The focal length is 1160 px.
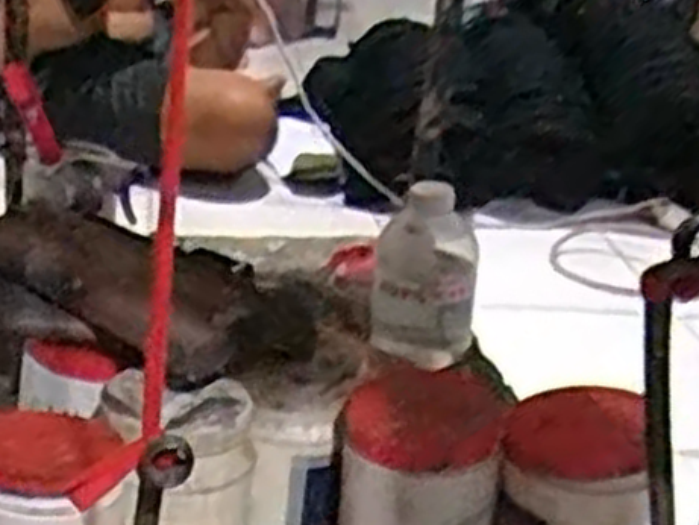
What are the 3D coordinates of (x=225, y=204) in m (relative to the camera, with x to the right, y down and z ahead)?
(-0.238, -0.107, 2.191)

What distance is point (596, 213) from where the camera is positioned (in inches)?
89.60

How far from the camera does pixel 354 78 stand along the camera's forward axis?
105.63 inches

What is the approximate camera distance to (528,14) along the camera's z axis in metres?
2.554

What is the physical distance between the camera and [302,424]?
813 millimetres

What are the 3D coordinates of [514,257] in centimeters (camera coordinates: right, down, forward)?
(28.0, -0.3, 213.8)

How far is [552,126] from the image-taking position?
8.133 ft

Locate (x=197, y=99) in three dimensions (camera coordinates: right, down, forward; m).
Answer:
(-0.291, -0.303, 2.211)

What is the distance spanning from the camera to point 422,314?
1234 millimetres

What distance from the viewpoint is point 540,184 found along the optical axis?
2.449 meters

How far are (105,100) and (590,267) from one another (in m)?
0.907

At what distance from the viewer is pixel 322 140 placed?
221.7 cm

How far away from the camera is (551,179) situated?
2.449 m
